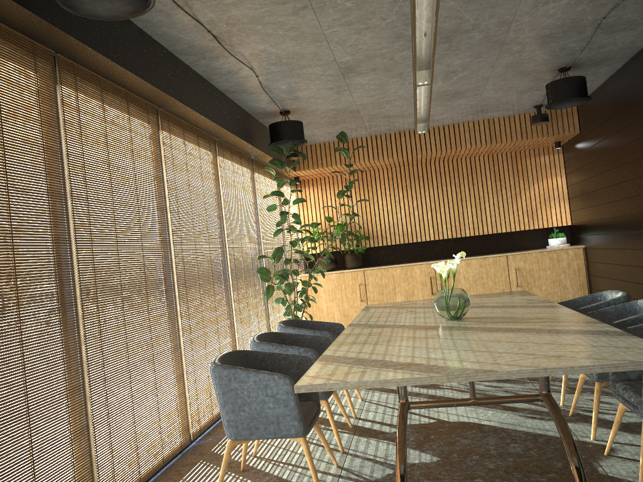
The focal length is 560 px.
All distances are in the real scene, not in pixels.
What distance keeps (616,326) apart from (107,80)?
4194mm

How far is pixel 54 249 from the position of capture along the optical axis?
3.41 metres

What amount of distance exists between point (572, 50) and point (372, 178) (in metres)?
4.86

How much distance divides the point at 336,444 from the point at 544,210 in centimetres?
696

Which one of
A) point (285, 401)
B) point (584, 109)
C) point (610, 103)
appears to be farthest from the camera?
point (584, 109)

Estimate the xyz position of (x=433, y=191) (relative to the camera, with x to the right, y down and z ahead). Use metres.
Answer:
(2.11, -0.93, 10.49)

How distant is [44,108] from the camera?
11.4 feet

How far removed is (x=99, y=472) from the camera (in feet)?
11.8

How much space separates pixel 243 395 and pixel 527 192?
788cm

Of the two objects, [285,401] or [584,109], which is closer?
[285,401]

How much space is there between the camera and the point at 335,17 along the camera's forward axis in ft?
15.0

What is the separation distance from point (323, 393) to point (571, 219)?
7.19 meters

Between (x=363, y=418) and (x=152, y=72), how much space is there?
11.7ft

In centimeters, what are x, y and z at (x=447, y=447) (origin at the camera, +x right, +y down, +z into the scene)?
(96, 158, 427)

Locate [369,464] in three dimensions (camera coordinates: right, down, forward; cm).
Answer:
(35, 164, 409)

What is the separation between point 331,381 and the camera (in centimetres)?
278

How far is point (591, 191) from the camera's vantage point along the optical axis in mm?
8599

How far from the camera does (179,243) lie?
5212 millimetres

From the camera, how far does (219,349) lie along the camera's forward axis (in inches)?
232

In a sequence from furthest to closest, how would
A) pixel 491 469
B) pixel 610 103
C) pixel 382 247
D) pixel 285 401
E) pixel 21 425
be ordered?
pixel 382 247, pixel 610 103, pixel 491 469, pixel 285 401, pixel 21 425

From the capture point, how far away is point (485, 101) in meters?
7.89

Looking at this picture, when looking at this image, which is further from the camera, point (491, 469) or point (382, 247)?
point (382, 247)
